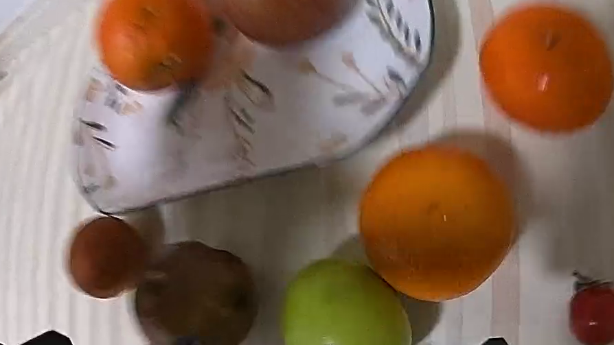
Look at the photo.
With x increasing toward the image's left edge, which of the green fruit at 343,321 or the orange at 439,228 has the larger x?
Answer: the green fruit
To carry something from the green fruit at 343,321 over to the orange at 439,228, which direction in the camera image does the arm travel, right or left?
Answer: right
